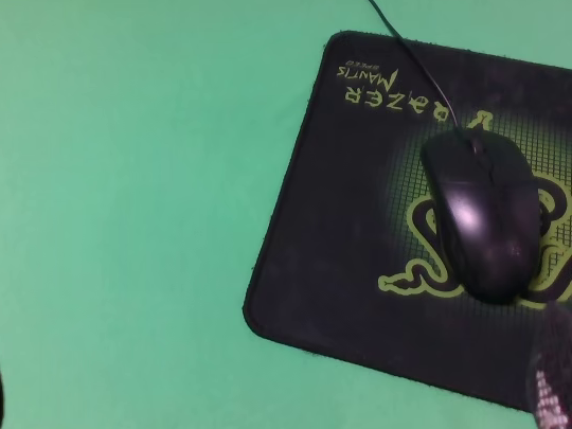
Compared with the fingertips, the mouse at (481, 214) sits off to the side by thirteen centimetres to the right.
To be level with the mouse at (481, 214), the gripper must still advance twenty-three centimetres.
